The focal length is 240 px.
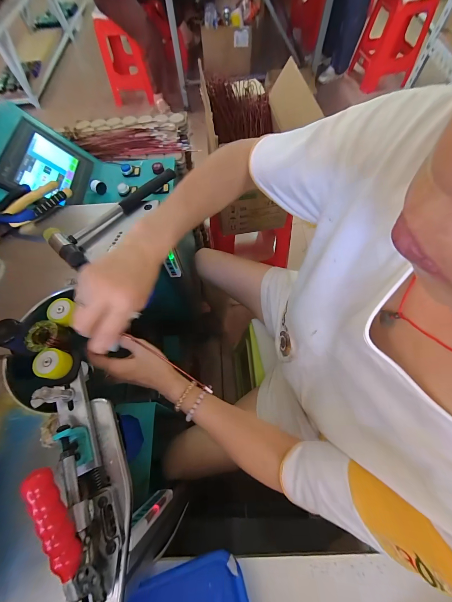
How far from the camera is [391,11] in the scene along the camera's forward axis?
1636mm

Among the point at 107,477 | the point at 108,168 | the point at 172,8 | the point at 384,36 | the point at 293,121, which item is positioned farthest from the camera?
the point at 384,36

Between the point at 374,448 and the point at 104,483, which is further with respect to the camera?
the point at 104,483

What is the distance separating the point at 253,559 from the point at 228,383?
83.1cm

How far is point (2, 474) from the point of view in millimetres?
335

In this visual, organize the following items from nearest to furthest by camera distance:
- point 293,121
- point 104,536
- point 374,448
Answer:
point 374,448 < point 104,536 < point 293,121

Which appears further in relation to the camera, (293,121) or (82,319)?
(293,121)

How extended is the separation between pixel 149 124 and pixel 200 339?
82.6 centimetres

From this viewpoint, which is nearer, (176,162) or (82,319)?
(82,319)

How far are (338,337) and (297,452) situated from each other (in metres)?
0.151

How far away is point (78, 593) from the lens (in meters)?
0.204

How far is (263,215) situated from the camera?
77.0cm

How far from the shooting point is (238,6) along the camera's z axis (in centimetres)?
177.0

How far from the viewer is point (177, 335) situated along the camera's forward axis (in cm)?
105.6

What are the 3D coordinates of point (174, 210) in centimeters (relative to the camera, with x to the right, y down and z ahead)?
(-6.7, -11.7, 31.7)

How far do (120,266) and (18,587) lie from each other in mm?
352

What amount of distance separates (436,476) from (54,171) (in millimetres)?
774

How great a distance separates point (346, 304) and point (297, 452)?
192mm

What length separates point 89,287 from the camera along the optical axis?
0.253 meters

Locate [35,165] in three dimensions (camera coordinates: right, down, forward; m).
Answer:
(-0.406, -0.289, 0.517)

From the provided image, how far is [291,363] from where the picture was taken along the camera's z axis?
44.6 centimetres

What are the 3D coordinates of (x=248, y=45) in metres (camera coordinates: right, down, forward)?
(0.169, -1.925, 1.832)

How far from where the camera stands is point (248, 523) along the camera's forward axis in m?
0.743
